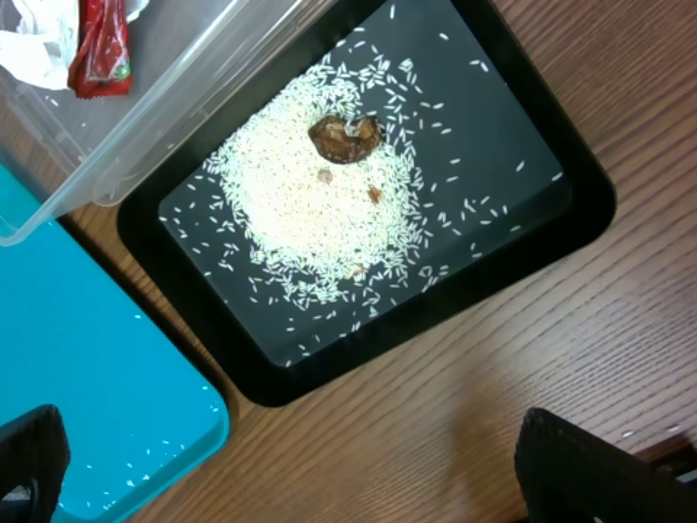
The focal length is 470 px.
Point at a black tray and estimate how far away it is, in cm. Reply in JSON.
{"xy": [546, 209], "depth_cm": 29.0}
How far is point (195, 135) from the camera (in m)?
0.334
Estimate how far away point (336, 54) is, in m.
0.294
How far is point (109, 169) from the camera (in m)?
0.288
